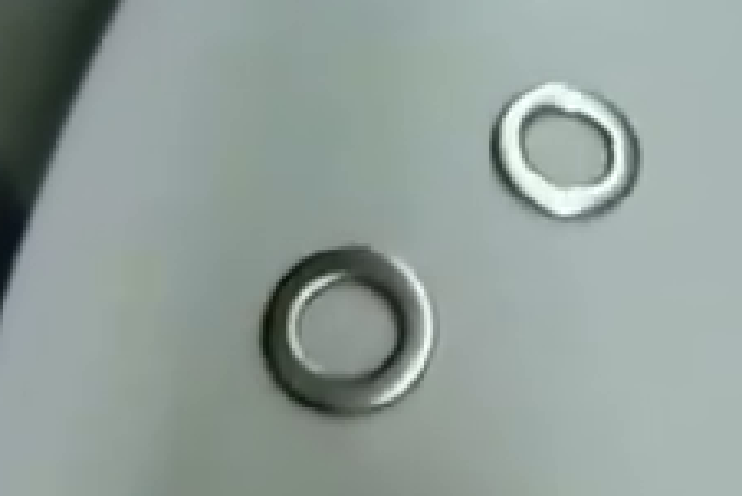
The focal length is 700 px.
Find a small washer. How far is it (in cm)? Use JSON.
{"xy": [556, 202], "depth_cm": 15.0}
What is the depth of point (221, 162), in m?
0.156
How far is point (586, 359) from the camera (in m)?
0.140
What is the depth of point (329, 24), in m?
0.168
